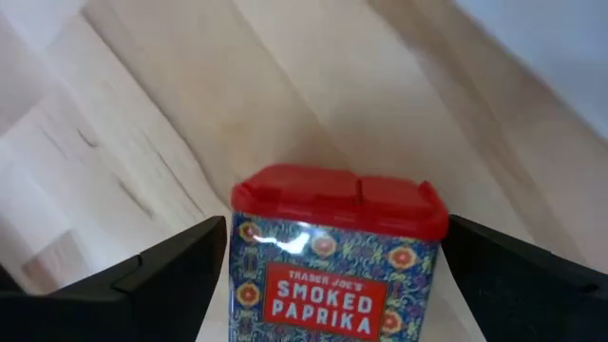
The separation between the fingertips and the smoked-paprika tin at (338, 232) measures 0.020 m.
